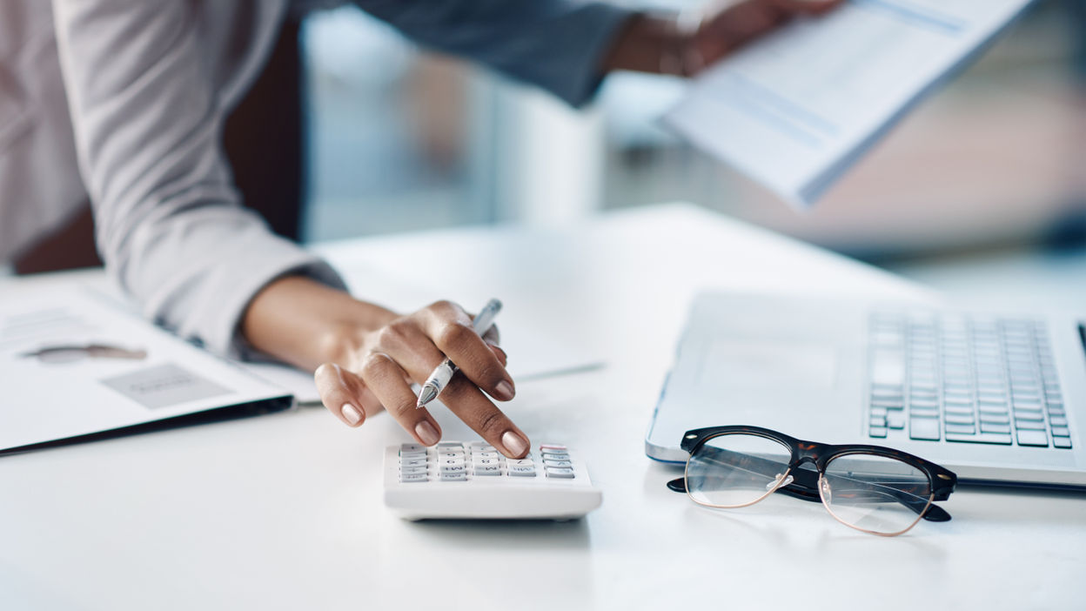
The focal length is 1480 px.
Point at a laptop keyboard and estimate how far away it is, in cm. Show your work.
Location: (963, 379)
Edge pixels: (870, 362), (1061, 399)
Span in pixels = √((1061 - 870)² + (399 - 362)²) = 195 px
Real span ≈ 11.6 cm
Depth = focal length · real span / span in pixels = 1480 · 11.6 / 195 = 88.0 cm
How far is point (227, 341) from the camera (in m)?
0.93
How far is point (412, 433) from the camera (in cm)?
78.1
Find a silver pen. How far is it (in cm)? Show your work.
Location: (449, 365)
Edge pixels: (416, 408), (498, 300)
Span in pixels = √((498 - 416)² + (408 - 300)²) = 136 px
Real span ≈ 7.2 cm
Depth = focal length · real span / span in pixels = 1480 · 7.2 / 136 = 78.4 cm
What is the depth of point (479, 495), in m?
0.72
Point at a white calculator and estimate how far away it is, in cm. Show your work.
Location: (486, 483)
Edge pixels: (385, 479), (599, 492)
Span in pixels = √((599 - 385)² + (492 - 479)²) = 214 px
Real span ≈ 10.7 cm
Depth = focal length · real span / span in pixels = 1480 · 10.7 / 214 = 74.0 cm
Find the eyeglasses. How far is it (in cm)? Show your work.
Location: (831, 479)
Edge pixels: (690, 459), (948, 496)
Span in pixels = √((948 - 690)² + (496 - 459)²) = 261 px
Real span ≈ 13.5 cm
Depth = focal length · real span / span in pixels = 1480 · 13.5 / 261 = 76.6 cm
